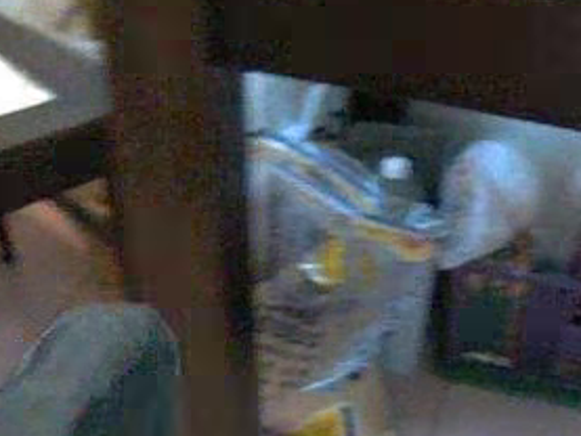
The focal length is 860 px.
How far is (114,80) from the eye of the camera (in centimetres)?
50.7

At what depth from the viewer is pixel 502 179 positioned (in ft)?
3.301

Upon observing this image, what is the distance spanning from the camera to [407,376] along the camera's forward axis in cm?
113.4

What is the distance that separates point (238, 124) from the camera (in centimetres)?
53.5

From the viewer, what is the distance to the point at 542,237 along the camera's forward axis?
108.2 centimetres

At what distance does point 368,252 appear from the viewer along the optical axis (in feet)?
2.903

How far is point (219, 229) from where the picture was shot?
54.9cm

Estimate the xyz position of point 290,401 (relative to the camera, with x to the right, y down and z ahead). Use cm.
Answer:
(0.1, 21.8, 100.9)

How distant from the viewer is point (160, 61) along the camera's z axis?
1.603ft

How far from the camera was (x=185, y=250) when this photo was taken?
0.565 m

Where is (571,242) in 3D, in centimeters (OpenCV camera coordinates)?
(36.7, 3.0, 108.1)

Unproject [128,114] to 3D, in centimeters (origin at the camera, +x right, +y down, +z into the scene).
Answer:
(-9.1, -5.9, 51.7)

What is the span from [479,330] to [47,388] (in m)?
1.059
